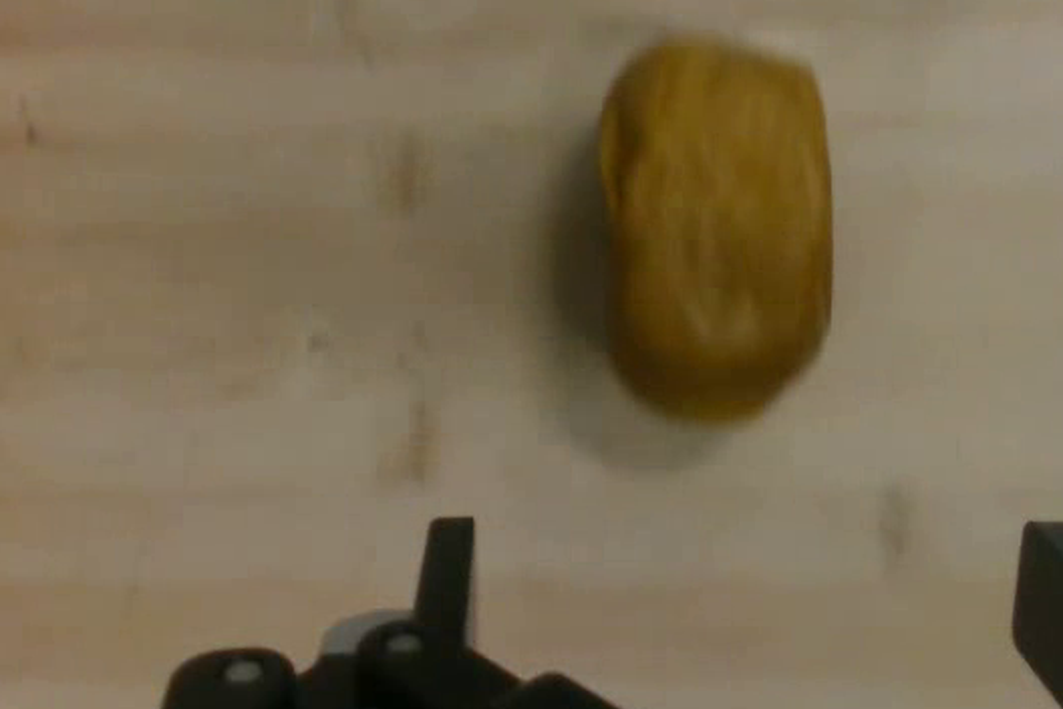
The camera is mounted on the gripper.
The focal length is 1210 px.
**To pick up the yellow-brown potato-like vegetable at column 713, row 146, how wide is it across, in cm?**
Approximately 5.0 centimeters

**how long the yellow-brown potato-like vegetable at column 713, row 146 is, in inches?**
Approximately 3.6 inches

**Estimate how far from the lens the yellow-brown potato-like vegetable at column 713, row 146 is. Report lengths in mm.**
Approximately 281 millimeters

